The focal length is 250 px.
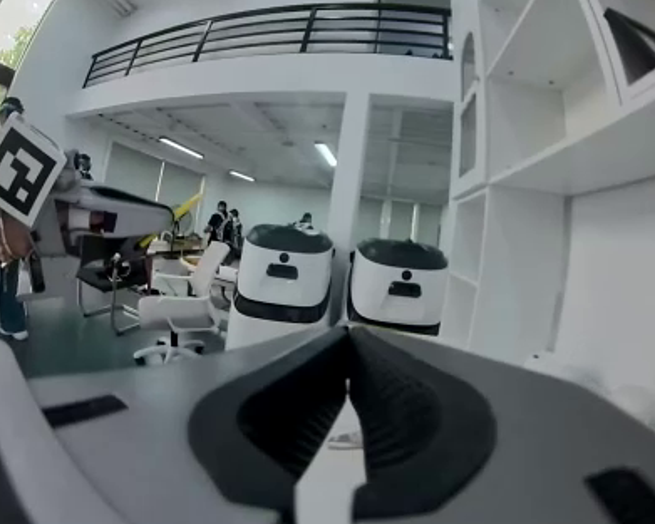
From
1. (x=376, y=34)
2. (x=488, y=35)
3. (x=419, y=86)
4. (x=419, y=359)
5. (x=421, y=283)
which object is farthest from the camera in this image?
(x=376, y=34)

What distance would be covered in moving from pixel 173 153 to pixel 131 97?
269.9cm

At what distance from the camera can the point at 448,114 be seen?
85.60 inches

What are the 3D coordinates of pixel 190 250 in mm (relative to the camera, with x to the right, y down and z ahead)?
(-3460, -187, 6065)

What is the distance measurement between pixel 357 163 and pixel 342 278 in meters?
0.968

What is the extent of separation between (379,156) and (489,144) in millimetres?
3697

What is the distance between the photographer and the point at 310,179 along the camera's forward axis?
17.126 feet

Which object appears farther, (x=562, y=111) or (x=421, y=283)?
(x=421, y=283)

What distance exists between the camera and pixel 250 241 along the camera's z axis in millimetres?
1398

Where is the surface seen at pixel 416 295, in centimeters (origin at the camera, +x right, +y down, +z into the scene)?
(44.8, 18.2, 125.6)

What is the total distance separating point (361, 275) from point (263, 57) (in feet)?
8.092

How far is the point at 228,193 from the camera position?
19.414 feet

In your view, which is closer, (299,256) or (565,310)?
(565,310)

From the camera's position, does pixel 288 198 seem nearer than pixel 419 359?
No

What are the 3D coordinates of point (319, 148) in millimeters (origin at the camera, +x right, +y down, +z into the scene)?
(-150, -1675, 3459)

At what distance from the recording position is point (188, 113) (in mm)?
3239

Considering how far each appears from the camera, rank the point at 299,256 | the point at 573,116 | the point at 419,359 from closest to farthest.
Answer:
1. the point at 419,359
2. the point at 573,116
3. the point at 299,256

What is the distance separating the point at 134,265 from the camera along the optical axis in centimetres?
202.7

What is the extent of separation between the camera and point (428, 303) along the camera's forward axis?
49.24 inches

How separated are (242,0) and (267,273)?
396.0 centimetres

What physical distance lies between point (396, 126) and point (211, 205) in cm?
510.7

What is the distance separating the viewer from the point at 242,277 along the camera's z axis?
1.420 metres

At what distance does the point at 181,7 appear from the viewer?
2.518m
